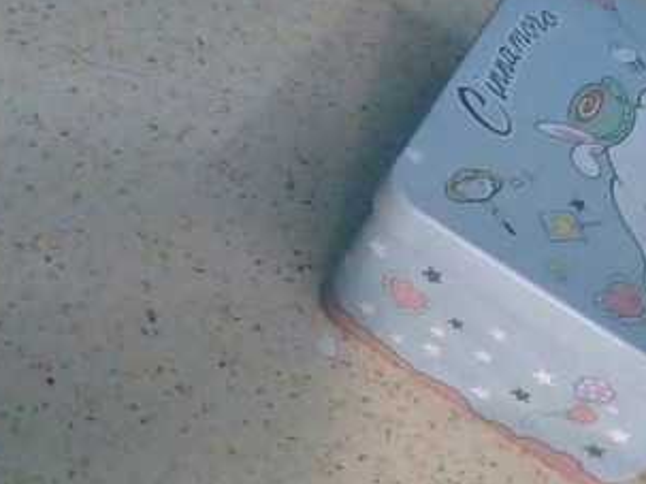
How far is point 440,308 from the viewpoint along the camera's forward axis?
0.28 meters

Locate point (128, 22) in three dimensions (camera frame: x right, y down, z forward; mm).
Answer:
(-88, -99, 366)

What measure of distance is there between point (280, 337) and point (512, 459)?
3.58 inches

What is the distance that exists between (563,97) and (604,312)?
89 mm

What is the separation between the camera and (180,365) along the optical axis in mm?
282

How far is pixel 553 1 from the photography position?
1.111 ft

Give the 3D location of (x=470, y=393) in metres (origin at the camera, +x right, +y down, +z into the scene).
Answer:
(0.050, 0.052, 0.300)

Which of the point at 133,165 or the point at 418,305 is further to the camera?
the point at 133,165

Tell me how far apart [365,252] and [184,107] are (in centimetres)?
11.7

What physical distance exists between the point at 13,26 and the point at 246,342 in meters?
0.17

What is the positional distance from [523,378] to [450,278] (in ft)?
0.14

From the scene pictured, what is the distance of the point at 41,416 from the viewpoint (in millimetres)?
257

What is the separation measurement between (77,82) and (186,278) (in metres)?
0.10

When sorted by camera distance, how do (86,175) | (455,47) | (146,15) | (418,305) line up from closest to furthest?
(418,305), (86,175), (146,15), (455,47)

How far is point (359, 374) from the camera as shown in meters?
0.30

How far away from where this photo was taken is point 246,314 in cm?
30.1

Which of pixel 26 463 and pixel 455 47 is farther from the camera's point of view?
pixel 455 47

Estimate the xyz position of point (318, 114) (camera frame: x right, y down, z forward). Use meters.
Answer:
(-0.002, -0.057, 0.371)

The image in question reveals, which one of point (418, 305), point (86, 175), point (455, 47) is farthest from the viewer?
point (455, 47)

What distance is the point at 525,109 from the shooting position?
0.962ft

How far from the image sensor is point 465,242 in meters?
0.25

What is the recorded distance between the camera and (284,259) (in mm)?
320

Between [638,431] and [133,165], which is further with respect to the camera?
[133,165]
